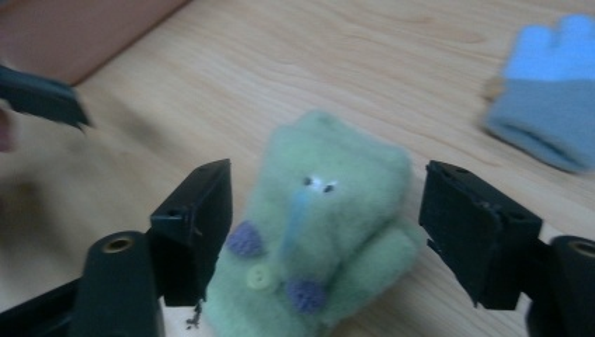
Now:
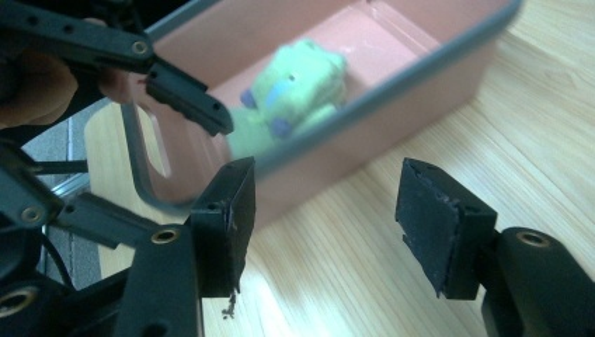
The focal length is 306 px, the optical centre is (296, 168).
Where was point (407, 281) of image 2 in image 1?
[213, 65]
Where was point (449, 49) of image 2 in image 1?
out of view
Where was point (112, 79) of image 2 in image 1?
moved
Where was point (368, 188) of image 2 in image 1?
[177, 26]
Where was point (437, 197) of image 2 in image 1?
on the gripper
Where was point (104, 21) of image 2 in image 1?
out of view
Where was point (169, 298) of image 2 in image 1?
on the gripper
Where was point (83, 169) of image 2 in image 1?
out of view
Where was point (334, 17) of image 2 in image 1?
out of view
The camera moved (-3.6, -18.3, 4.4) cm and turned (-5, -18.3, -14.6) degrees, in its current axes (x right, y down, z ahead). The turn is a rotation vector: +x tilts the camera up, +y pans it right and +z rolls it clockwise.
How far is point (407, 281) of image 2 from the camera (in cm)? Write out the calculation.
Match in image 1: (213, 65)
Lens distortion: small
With the camera's turn undone = (213, 65) rotated by (5, 18.3, 14.6) degrees = (343, 31)
Parallax in y = 31 - 281 = -250 px
Pixels from centre = 31 - 168 = -137 px
Depth = (focal length * move down - pixels from centre * move ahead) / parallax = (306 * (-18.3) - (-137) * 4.4) / (-250) = (-5599.8 - (-602.8)) / (-250) = -4997 / (-250) = 20.0 cm
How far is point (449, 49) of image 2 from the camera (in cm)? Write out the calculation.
Match in image 1: out of view, so can't triangulate
Estimated depth ~ 16.6 cm
